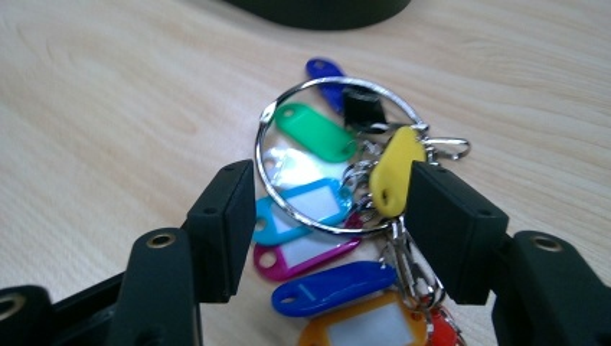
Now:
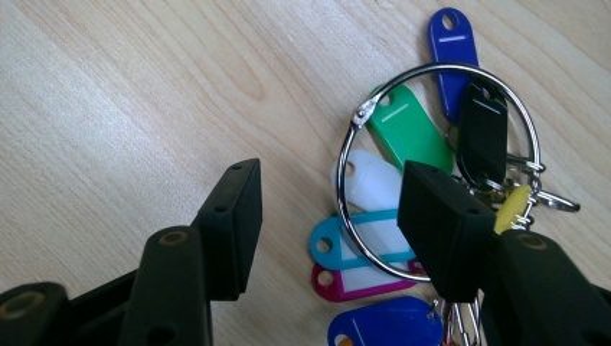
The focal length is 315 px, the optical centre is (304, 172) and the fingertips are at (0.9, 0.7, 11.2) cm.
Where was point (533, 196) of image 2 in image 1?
[429, 146]
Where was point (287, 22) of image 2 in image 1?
[210, 87]
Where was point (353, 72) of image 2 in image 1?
[262, 104]
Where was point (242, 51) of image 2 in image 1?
[178, 107]
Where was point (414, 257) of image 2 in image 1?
[346, 216]
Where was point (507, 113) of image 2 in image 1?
[381, 102]
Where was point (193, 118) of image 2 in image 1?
[140, 155]
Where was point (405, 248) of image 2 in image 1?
[334, 212]
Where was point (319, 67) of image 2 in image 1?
[237, 106]
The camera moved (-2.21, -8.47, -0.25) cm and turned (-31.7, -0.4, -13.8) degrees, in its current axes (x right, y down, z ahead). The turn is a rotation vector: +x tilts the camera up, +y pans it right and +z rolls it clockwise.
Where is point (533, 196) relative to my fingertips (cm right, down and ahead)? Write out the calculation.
Same point in image 1: (429, 146)
Lens distortion: small
Corrected for the turn = (429, 146) rotated by (31.7, 0.4, 13.8) degrees = (484, -16)
Parallax in y = -16 - 196 = -212 px
Pixels from centre = -16 - 172 = -188 px
Depth = (focal length · move down - pixels from centre · move ahead) / parallax = (315 · (-8.47) - (-188) · (-0.25)) / (-212) = (-2668.05 - 47) / (-212) = -2715.05 / (-212) = 12.8 cm
Right of the camera = (x - centre x) · depth / focal length = (533 - 304) · 12.8 / 315 = 9.3 cm
Down from the camera = (y - centre y) · depth / focal length = (196 - 172) · 12.8 / 315 = 1.0 cm
From the fingertips = (right, down, depth) - fingertips = (9.3, 1.0, 12.8) - (0.9, 0.7, 11.2) = (8.4, 0.3, 1.6) cm
If I closed now, would that point be between the fingertips? no
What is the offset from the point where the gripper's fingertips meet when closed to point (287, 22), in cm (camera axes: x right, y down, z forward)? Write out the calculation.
Same point in image 1: (210, 87)
Lens distortion: small
Corrected for the turn = (210, 87) rotated by (31.7, 0.4, 13.8) degrees = (232, -196)
Parallax in y = -196 - 22 = -218 px
Pixels from centre = -196 - 172 = -368 px
Depth = (focal length · move down - pixels from centre · move ahead) / parallax = (315 · (-8.47) - (-368) · (-0.25)) / (-218) = (-2668.05 - 92) / (-218) = -2760.05 / (-218) = 12.7 cm
Right of the camera = (x - centre x) · depth / focal length = (287 - 304) · 12.7 / 315 = -0.7 cm
Down from the camera = (y - centre y) · depth / focal length = (22 - 172) · 12.7 / 315 = -6.0 cm
From the fingertips = (right, down, depth) - fingertips = (-0.7, -6.0, 12.7) - (0.9, 0.7, 11.2) = (-1.6, -6.7, 1.5) cm
If I closed now, would that point be between the fingertips? no
